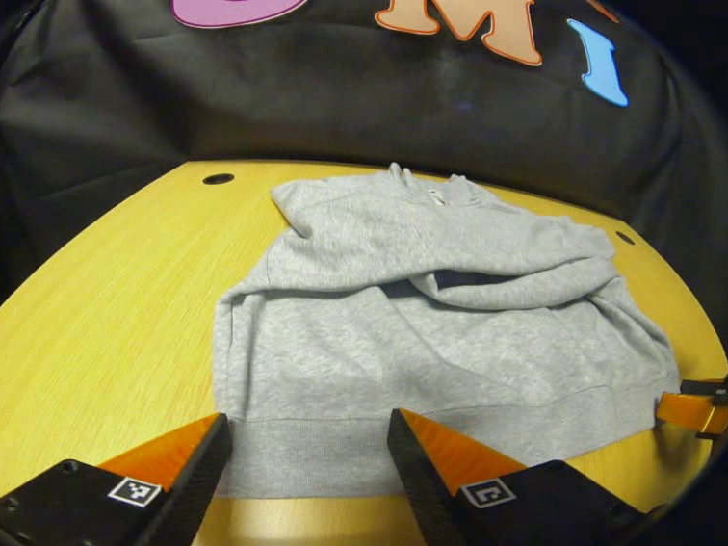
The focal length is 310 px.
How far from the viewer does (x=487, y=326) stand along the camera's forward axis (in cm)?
23.2

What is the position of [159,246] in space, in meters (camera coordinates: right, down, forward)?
(-0.220, -0.038, 0.282)

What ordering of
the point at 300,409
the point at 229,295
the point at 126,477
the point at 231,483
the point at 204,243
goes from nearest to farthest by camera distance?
the point at 126,477
the point at 231,483
the point at 300,409
the point at 229,295
the point at 204,243

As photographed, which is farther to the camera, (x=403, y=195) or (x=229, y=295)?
(x=403, y=195)

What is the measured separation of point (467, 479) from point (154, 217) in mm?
440

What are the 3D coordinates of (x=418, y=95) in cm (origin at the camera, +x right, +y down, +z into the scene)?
(10.9, -35.2, 45.5)

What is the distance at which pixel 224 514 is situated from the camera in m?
0.097

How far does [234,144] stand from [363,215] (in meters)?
0.406

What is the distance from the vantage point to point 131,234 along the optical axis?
0.297 m

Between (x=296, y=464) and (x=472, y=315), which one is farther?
(x=472, y=315)

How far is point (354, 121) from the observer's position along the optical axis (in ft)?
1.617

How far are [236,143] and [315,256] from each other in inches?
16.64

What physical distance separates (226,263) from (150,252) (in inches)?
3.82

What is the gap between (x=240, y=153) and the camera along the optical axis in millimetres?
531

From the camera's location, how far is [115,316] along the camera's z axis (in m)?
0.191

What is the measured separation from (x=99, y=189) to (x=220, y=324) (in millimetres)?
565

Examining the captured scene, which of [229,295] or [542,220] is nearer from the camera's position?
[229,295]

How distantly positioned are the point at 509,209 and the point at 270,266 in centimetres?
36.0

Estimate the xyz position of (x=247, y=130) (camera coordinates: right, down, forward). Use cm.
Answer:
(-20.4, -31.1, 49.5)

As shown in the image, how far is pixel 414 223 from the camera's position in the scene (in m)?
0.276

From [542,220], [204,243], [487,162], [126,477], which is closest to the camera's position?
[126,477]

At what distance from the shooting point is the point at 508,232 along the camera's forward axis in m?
0.356

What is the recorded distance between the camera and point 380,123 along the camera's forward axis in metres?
0.495
